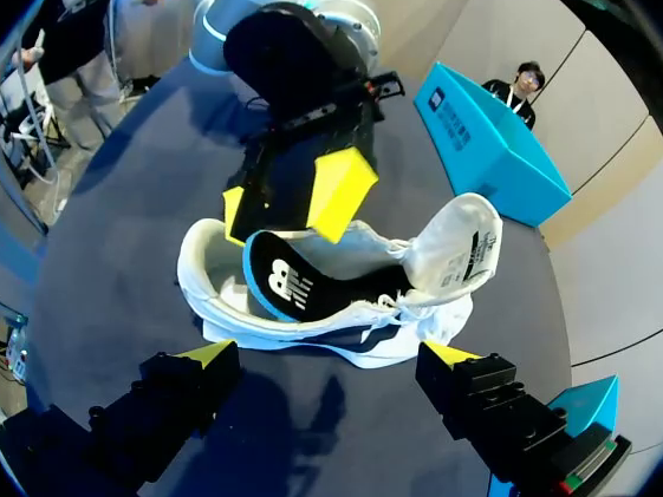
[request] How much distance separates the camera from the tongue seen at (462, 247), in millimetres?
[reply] Around 147 mm.
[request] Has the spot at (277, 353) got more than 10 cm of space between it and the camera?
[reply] yes
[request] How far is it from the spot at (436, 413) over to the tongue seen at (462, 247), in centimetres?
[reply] Best guess: 21.0 cm.
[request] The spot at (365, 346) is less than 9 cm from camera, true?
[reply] no
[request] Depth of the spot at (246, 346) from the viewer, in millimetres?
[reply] Depth: 206 mm.
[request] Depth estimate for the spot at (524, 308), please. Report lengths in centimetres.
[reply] 33.9 cm from the camera.
